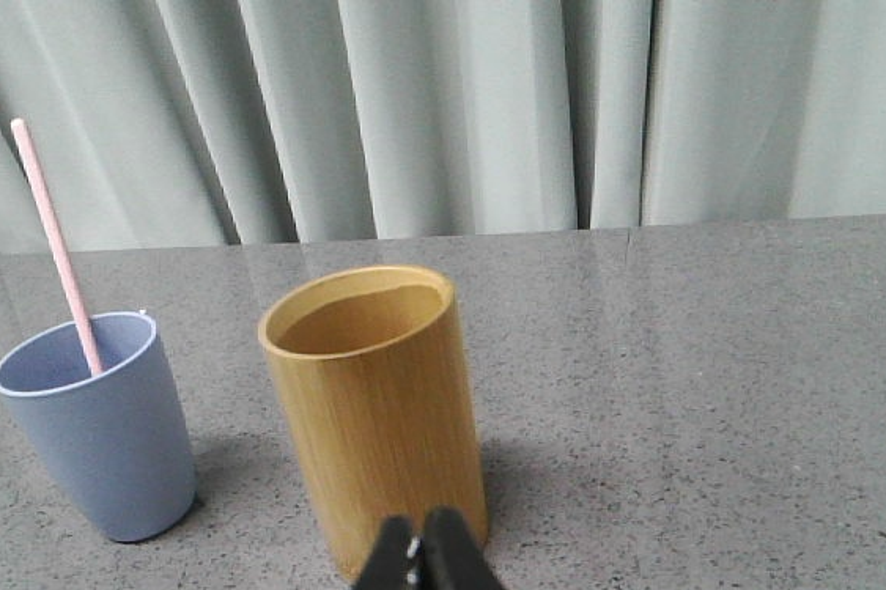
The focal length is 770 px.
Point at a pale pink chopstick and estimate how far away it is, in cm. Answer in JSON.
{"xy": [27, 153], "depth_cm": 38.9}
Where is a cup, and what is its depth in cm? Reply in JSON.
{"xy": [107, 433], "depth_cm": 36.5}
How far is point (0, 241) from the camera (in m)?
0.852
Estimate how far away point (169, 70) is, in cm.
71.7
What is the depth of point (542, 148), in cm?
64.5
